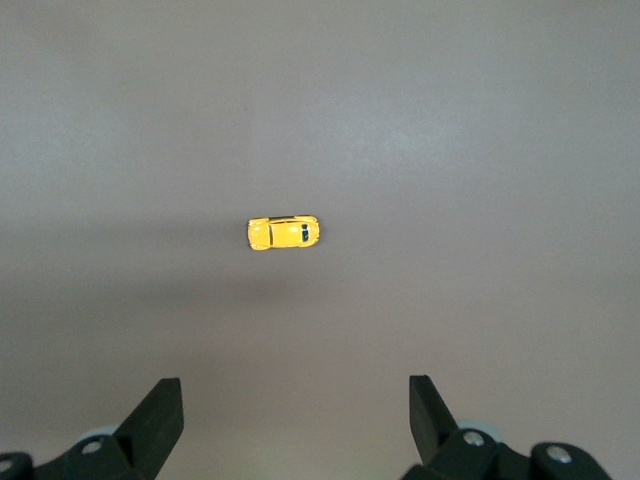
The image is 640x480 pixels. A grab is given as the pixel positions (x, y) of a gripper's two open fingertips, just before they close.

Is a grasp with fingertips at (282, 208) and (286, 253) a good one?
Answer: Yes

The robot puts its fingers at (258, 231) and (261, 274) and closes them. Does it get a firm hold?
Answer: No

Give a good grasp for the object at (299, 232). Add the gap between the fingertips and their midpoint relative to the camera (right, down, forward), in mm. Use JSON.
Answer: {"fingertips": [[282, 211], [286, 251]], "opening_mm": 60, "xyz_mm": [-57, -15, 578]}

